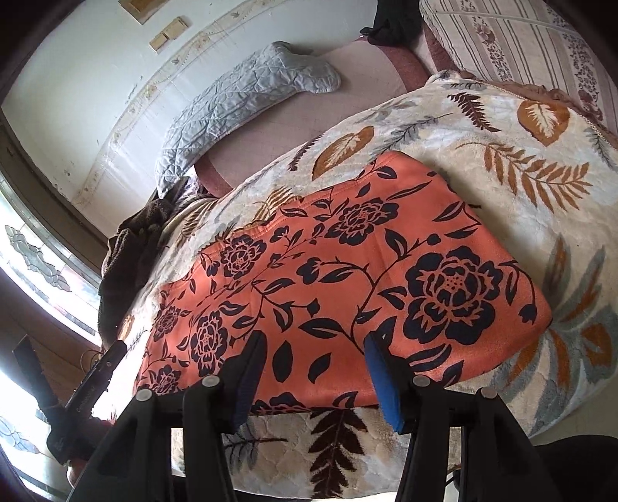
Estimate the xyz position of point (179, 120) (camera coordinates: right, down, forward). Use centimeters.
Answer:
(-47.7, -53.9, 61.7)

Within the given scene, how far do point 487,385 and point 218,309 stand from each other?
25.6cm

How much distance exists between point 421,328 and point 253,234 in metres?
0.255

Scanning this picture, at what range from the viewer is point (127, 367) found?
379 mm

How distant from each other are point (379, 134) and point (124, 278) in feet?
2.651

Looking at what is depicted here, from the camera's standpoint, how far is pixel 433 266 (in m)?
0.151

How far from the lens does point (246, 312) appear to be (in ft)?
0.715

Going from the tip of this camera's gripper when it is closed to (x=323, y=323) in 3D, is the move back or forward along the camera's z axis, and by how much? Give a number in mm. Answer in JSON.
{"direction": "forward", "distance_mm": 45}

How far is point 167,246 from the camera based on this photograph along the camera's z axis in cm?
65.6

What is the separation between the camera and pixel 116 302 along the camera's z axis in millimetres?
557

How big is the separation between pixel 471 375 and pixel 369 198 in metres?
0.202

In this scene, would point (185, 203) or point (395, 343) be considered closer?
point (395, 343)

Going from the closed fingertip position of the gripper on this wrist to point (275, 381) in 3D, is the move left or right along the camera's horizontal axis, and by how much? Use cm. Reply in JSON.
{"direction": "left", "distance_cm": 2.9}

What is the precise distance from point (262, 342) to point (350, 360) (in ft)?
0.213

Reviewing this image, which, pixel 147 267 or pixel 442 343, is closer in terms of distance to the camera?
pixel 442 343

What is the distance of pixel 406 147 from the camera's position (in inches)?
12.08

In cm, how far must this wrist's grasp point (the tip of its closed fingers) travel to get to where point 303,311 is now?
5.9

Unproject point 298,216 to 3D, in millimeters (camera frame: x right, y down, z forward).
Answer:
(-18, -69, 292)

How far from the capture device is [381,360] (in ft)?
0.304

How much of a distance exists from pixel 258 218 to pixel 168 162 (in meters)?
0.436

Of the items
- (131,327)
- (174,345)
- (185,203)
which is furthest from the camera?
(185,203)

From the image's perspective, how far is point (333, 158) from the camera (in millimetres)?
412

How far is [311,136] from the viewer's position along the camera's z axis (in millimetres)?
591

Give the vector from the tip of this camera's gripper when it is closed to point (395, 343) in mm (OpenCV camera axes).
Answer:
(52, 9, 13)

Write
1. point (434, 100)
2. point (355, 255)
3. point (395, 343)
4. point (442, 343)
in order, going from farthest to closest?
point (434, 100)
point (355, 255)
point (395, 343)
point (442, 343)

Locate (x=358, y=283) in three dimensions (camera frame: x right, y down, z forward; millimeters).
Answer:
(34, 8, 178)

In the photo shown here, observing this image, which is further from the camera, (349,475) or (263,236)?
(263,236)
